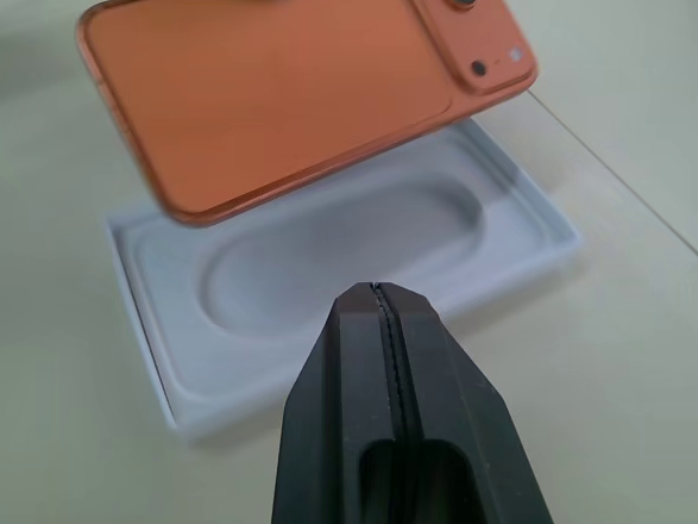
depth reading for the spot at (376, 142): 0.17 m.
depth reading for the spot at (433, 54): 0.19 m.
depth reading for the spot at (363, 406): 0.06 m.
depth reading for the spot at (637, 299): 0.21 m.
depth reading for the spot at (415, 48): 0.19 m.
depth reading for the spot at (263, 350): 0.18 m.
Euclidean the spot at (363, 248)–the spot at (376, 142): 0.05 m.
the spot at (363, 248) camera range: 0.21 m.
